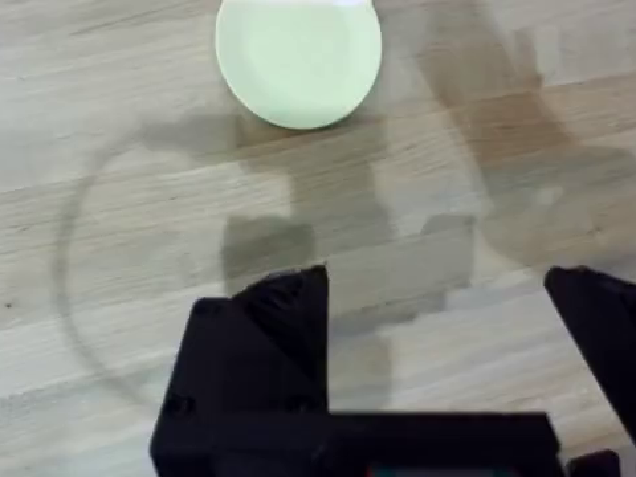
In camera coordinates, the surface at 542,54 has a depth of 14.4 inches.
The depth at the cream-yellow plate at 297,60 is 13.3 inches.
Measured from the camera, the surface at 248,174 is 13.7 inches away.
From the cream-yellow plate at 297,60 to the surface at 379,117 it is 2.8 inches.
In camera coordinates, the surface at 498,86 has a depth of 14.3 inches.
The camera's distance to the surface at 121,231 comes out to 13.5 inches.
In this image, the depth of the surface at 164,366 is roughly 14.2 inches.
